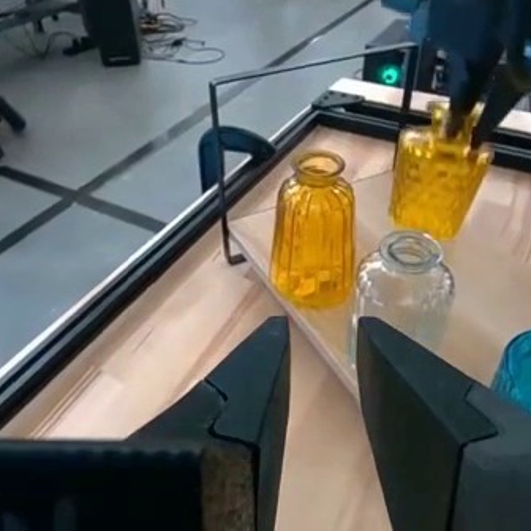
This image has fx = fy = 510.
I need the approach-axis distance from the fingertips to the amber vase at (313, 237). A rough figure will do. Spell it out.
Answer:
twenty-five centimetres
